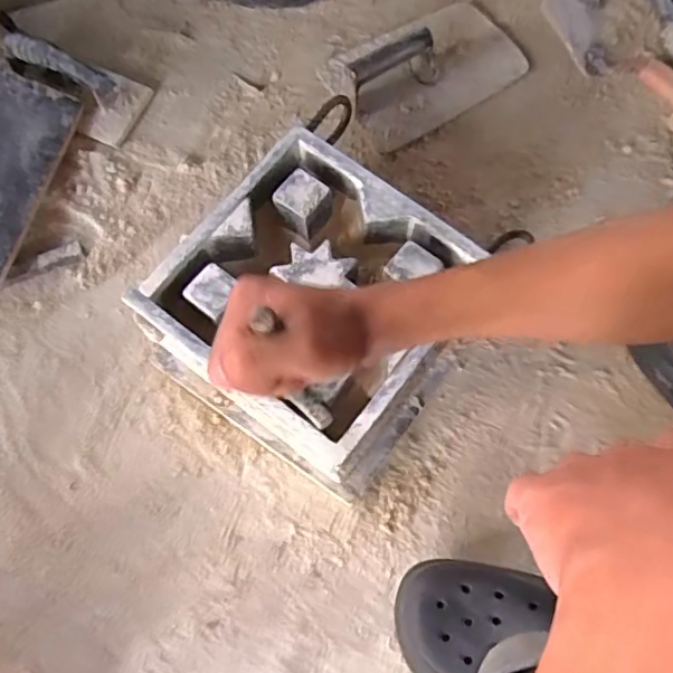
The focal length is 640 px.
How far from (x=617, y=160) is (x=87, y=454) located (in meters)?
0.682

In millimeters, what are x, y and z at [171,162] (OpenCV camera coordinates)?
(-186, -197, 737)

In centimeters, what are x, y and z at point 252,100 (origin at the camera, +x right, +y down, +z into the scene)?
(-9.9, -27.9, 76.6)

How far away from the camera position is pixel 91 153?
73.8cm

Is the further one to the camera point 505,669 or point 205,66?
point 205,66

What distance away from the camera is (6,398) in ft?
2.131

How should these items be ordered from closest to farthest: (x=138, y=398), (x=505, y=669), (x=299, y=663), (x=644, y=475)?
(x=644, y=475) < (x=505, y=669) < (x=299, y=663) < (x=138, y=398)

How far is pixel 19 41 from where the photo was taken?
722 millimetres

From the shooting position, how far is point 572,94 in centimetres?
78.5

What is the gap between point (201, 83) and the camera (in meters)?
0.779

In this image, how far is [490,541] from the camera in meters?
0.599

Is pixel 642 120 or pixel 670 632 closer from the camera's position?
pixel 670 632

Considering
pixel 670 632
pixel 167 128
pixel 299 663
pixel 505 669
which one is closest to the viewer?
pixel 670 632

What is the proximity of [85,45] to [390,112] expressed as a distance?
0.377m

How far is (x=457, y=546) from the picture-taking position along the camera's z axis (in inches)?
23.50

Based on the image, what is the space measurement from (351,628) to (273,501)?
0.450 ft

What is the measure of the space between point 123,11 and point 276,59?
0.203 m

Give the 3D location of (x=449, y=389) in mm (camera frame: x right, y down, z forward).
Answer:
(117, 55, 647)

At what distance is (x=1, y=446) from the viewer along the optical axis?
0.631 meters

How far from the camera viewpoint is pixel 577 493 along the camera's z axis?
0.201 metres

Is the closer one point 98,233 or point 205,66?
point 98,233

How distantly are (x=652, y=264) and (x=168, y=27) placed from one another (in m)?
0.684

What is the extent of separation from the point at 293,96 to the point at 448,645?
614mm
